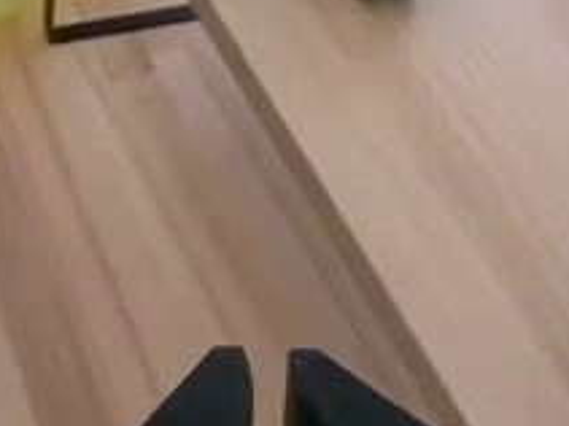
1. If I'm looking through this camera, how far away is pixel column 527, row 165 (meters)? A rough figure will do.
About 0.27 m.
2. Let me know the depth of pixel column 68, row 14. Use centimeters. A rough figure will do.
46 cm or so.
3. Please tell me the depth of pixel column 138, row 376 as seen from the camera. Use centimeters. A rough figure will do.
Approximately 36 cm.
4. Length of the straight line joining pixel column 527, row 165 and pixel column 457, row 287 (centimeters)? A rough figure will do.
Close to 5 cm.
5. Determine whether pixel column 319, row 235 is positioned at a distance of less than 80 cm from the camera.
Yes.
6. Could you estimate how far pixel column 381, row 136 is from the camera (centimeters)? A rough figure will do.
The camera is 27 cm from pixel column 381, row 136.
